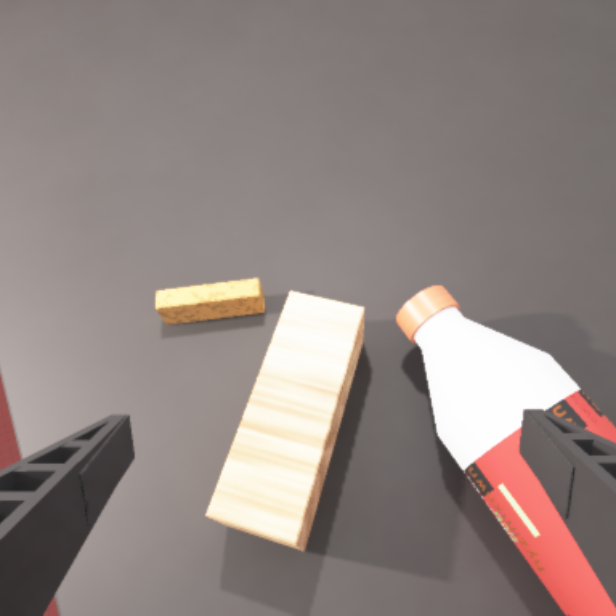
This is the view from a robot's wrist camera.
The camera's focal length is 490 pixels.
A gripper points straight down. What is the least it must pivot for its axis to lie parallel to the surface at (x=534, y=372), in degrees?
74
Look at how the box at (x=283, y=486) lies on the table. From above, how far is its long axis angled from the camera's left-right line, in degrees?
73
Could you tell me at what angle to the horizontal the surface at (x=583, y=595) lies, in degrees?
62
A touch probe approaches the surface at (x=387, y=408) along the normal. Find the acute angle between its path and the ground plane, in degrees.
90
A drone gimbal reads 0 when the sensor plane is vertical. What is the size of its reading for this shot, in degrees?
60
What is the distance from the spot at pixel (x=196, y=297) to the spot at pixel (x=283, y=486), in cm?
12
